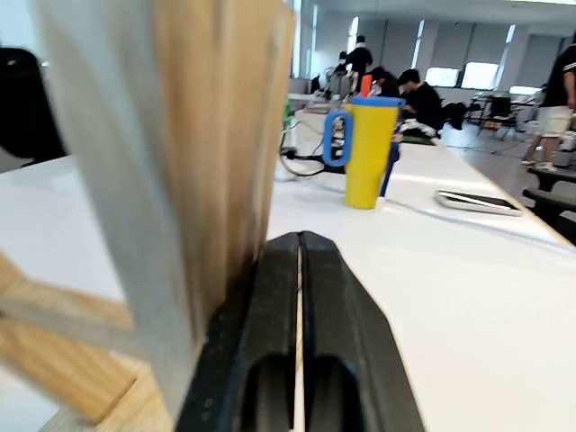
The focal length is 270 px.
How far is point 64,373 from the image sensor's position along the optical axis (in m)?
0.167

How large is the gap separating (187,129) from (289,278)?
0.135 feet

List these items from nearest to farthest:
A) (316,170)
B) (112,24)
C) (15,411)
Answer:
1. (112,24)
2. (15,411)
3. (316,170)

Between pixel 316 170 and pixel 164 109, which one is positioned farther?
pixel 316 170

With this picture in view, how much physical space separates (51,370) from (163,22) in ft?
0.676

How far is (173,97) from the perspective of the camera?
0.054 metres

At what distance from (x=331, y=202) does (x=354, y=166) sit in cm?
9.3

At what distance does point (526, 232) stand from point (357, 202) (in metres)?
0.303

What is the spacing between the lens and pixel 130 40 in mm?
49

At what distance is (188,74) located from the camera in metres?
0.054

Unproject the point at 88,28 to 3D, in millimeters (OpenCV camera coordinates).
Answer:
(-37, -36, 49)

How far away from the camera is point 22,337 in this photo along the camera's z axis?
15.0 centimetres

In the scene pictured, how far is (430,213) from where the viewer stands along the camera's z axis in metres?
0.551

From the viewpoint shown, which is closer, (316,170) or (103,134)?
(103,134)

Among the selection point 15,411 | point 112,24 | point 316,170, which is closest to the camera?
point 112,24

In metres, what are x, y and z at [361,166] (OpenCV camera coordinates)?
(0.132, -0.120, 0.516)

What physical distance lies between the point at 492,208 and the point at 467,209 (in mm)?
50

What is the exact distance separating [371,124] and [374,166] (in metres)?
0.073

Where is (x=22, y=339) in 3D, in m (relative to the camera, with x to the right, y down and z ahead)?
(-0.151, 0.062, 0.150)

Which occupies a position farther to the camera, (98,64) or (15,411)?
(15,411)

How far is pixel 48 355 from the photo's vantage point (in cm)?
16.0

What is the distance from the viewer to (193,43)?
0.172 feet

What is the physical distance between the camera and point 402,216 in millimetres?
538
